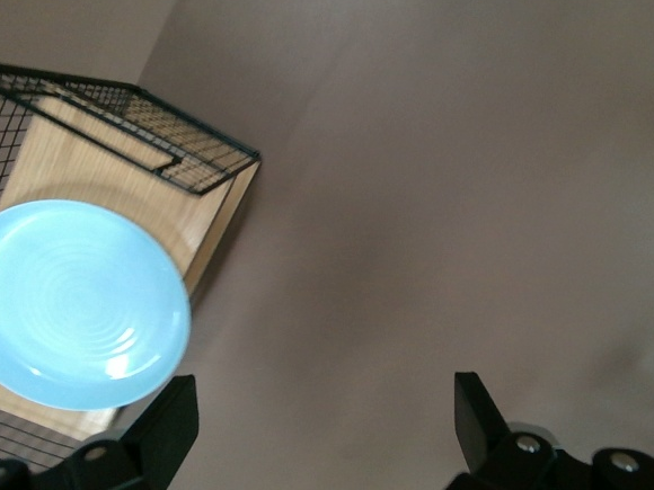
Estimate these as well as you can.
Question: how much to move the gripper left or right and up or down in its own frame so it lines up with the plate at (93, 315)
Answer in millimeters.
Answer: Aligning the claw with the plate at (93, 315) in the gripper's frame takes 205 mm to the left and 41 mm down.

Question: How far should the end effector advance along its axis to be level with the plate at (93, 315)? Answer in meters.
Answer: The gripper's remaining advance to be level with the plate at (93, 315) is 0.194 m.

